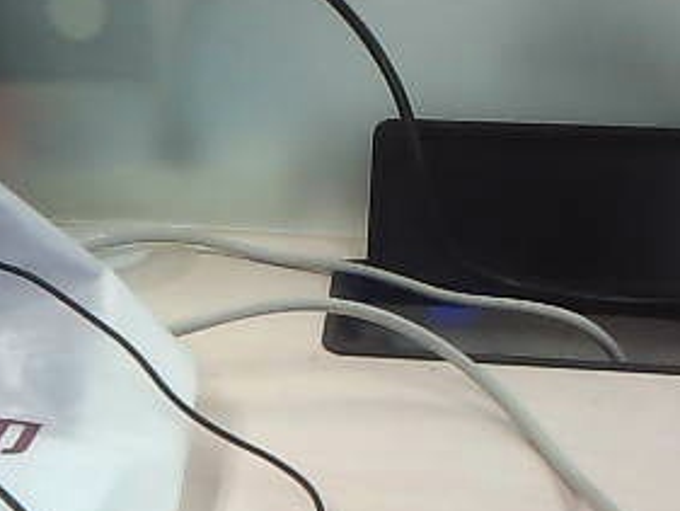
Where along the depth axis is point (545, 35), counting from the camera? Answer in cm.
62
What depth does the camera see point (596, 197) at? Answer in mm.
615
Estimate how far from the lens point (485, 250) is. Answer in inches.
24
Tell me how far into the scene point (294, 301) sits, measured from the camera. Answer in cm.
58
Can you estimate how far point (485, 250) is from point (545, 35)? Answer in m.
0.12
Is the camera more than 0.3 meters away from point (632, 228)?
yes
